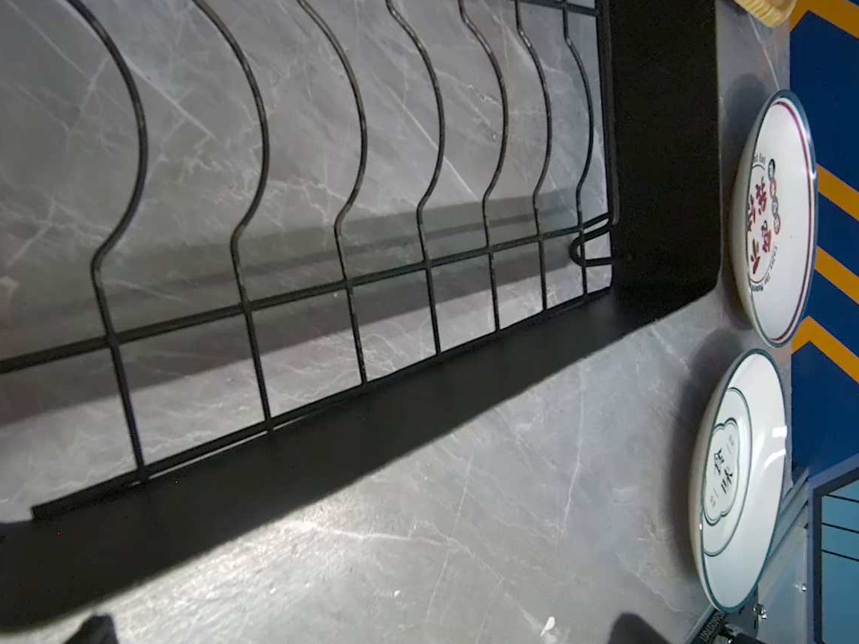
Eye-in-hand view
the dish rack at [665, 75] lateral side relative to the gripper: right
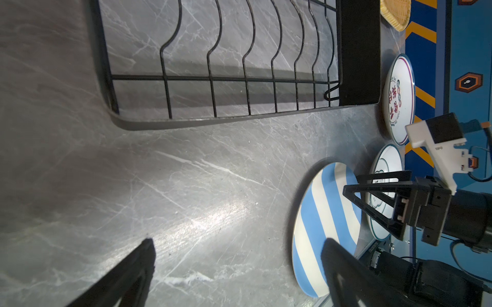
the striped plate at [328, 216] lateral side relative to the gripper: right
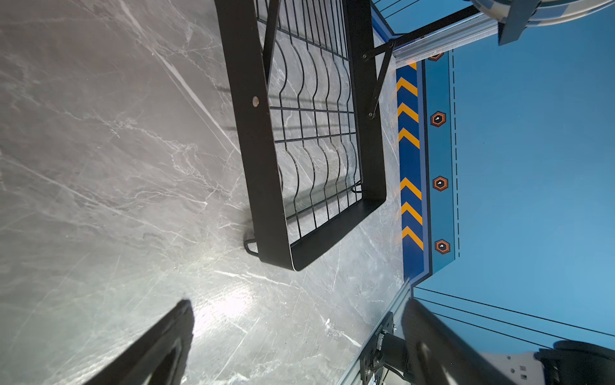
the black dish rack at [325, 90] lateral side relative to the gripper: right
